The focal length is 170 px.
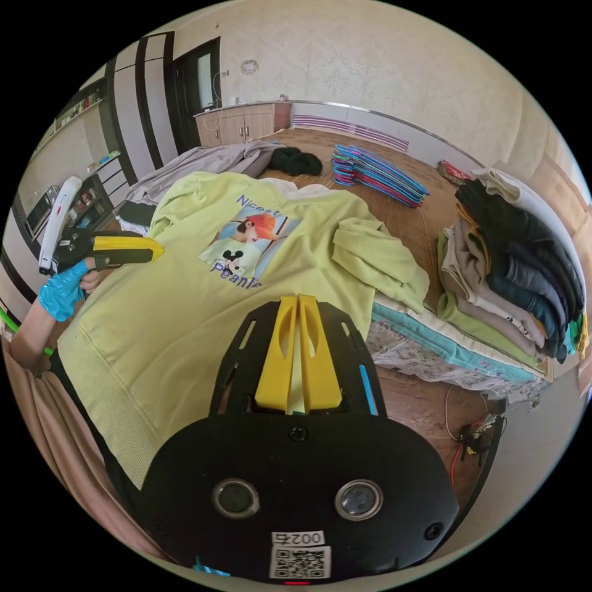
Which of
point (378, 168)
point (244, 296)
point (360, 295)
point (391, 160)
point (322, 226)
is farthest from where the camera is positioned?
point (391, 160)

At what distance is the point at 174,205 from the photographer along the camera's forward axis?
0.365 meters

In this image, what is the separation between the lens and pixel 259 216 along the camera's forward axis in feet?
1.205

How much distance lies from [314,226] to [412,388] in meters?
1.011

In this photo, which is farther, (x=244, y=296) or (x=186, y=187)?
(x=186, y=187)

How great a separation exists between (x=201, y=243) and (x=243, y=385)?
35.1 cm

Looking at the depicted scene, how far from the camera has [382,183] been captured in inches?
22.35

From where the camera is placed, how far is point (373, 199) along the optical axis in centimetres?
56.2

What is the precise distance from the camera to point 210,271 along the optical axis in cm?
28.8

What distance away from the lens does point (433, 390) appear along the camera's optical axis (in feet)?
2.537

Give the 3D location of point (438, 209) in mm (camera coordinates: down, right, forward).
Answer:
(-451, 719, 638)

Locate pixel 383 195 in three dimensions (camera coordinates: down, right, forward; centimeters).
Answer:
(-42.8, 35.5, 59.7)

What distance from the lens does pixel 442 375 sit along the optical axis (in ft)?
1.451

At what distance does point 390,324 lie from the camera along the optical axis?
365 mm

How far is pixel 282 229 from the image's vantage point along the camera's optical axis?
1.172ft

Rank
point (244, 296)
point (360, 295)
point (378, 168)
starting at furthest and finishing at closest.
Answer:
point (378, 168)
point (360, 295)
point (244, 296)

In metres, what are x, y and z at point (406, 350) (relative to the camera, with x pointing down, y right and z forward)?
(0.150, 0.310, 0.427)

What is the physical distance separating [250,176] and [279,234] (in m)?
0.401

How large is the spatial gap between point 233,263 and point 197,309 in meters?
0.110

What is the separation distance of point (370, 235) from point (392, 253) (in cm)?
5.4

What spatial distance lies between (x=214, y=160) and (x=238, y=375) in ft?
3.252

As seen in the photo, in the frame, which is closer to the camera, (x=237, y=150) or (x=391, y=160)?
(x=237, y=150)

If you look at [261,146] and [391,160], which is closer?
[261,146]
